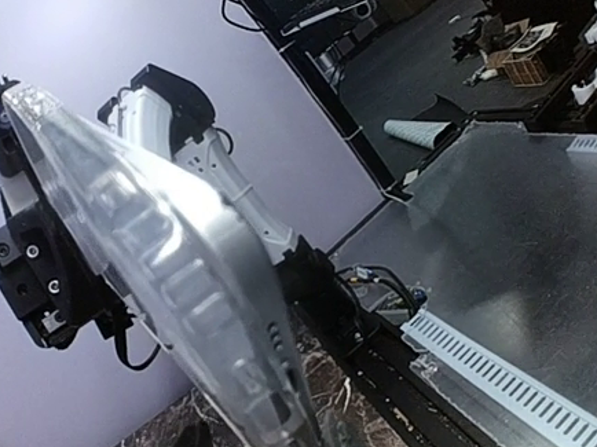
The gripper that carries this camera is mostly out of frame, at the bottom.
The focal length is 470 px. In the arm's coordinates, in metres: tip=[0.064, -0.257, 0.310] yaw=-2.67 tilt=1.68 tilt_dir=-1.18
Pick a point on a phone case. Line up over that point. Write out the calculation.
Phone case: at (172, 259)
Spot straight below the gripper: below the picture
Offset right in the picture ≈ 0.020 m
Offset up in the picture ≈ -0.014 m (as if seen from straight overhead; perspective puts the point's pixel above the landing spot)
Picture right, in the arm's axes = (cos(yaw), sin(yaw)) = (cos(-2.67), sin(-2.67)) = (-0.891, -0.454)
Picture up, in the arm's axes = (-sin(yaw), cos(yaw)) = (0.454, -0.891)
Move = offset right × picture right + offset up × picture up = 0.020 × (-0.891, -0.454) + (-0.014) × (0.454, -0.891) = (-0.024, 0.003) m
Target = tip + move = (0.064, -0.257) + (-0.024, 0.003) = (0.040, -0.254) m
Length of the move = √((-0.024)² + 0.003²) = 0.024 m
Already lined up (within 0.02 m)? 0.024 ≥ 0.02, so no
